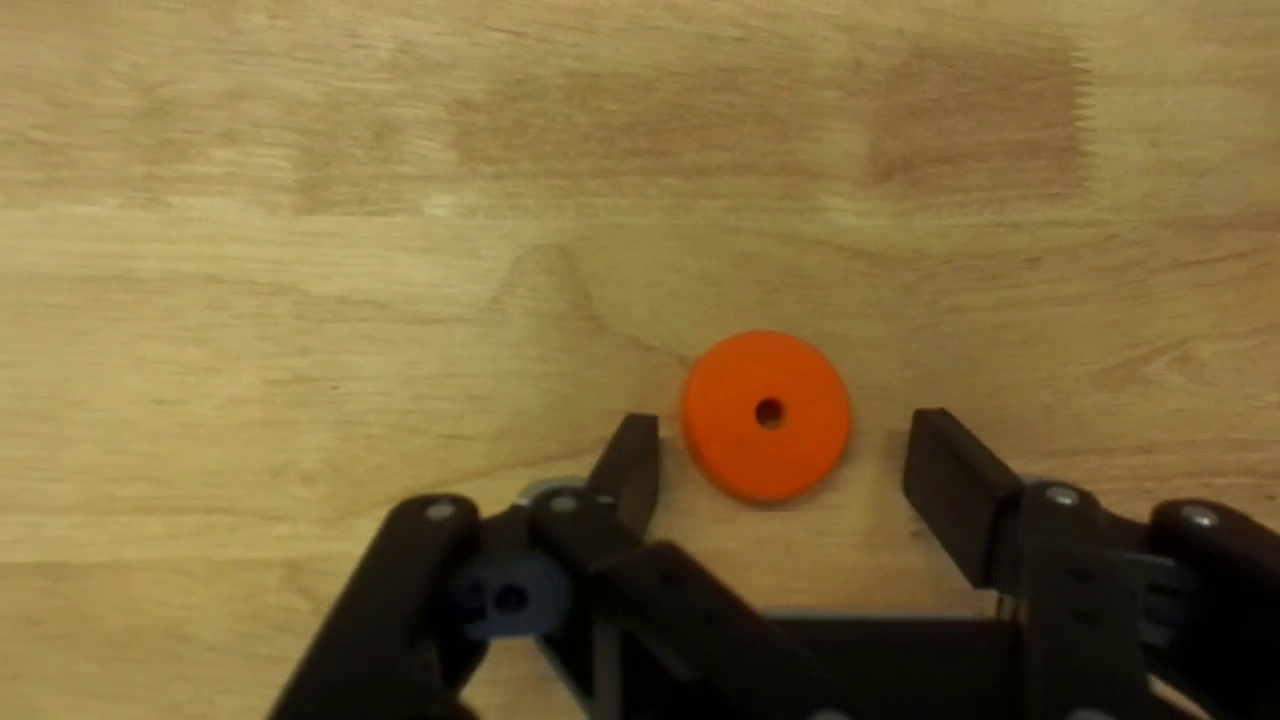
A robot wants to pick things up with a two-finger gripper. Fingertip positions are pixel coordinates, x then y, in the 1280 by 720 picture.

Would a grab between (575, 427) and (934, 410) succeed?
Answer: Yes

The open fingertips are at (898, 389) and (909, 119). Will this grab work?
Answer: No

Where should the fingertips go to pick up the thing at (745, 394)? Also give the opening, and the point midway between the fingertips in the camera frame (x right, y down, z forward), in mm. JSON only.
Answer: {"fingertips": [[705, 298], [812, 542]], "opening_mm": 59, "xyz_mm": [26, 12, 165]}

